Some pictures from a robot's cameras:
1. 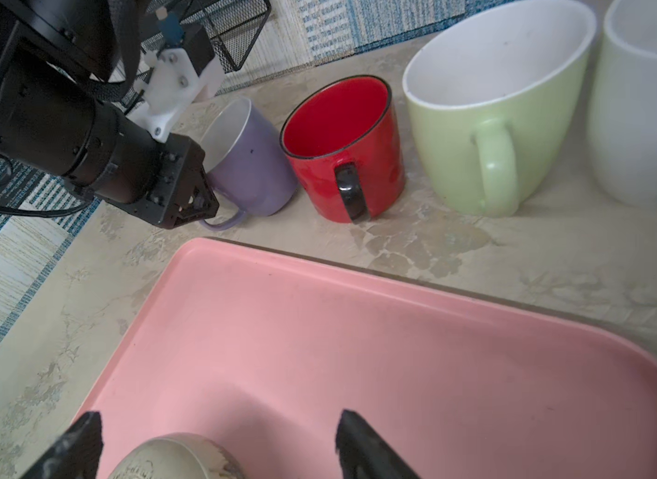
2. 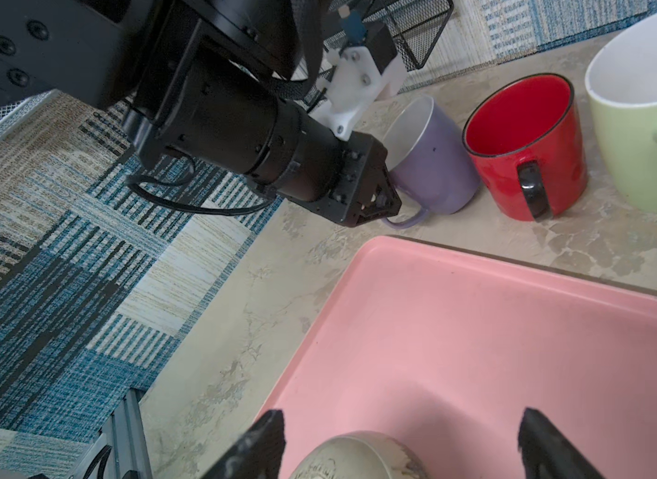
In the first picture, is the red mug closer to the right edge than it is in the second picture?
no

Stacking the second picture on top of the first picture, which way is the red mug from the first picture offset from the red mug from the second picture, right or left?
left

